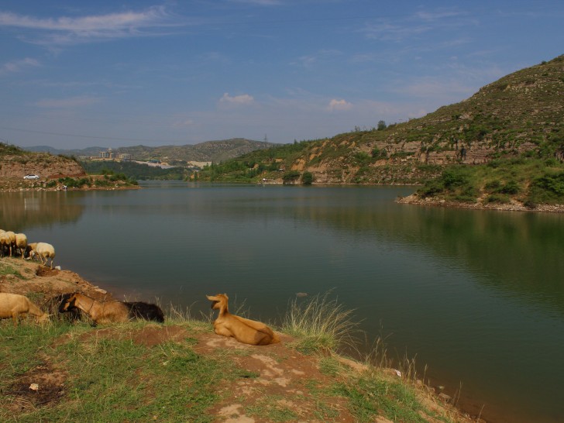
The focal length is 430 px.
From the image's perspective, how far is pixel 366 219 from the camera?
35.7 m

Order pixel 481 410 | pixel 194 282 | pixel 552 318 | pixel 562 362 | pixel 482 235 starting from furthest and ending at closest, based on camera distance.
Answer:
pixel 482 235 > pixel 194 282 > pixel 552 318 > pixel 562 362 > pixel 481 410

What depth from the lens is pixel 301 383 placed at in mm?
5965

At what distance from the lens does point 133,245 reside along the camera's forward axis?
23.8 metres

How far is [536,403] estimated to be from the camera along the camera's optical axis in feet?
26.8

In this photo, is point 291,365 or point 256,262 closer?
point 291,365

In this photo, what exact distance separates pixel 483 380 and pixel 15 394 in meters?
8.39

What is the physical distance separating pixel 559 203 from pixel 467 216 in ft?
35.2

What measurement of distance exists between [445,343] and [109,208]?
142ft

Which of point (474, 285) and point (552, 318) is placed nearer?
point (552, 318)

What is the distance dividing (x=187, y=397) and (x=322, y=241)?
20.3m

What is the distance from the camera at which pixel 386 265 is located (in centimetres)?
1905

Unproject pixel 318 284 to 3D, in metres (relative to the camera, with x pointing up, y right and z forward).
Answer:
(-2.72, 1.36, 15.83)

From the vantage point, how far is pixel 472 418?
7.46 m

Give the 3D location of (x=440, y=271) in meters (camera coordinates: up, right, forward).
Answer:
(-2.54, 6.68, 18.20)

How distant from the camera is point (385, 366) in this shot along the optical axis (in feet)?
29.2

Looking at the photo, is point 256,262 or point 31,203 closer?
point 256,262

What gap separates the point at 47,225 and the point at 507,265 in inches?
1174

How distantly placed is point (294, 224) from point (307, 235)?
606cm

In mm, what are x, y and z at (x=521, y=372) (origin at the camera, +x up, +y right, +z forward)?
(-3471, 5169, 9356)

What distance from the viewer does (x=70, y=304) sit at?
824 centimetres

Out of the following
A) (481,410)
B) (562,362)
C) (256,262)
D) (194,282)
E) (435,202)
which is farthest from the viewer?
(435,202)

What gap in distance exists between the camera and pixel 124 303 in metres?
8.71
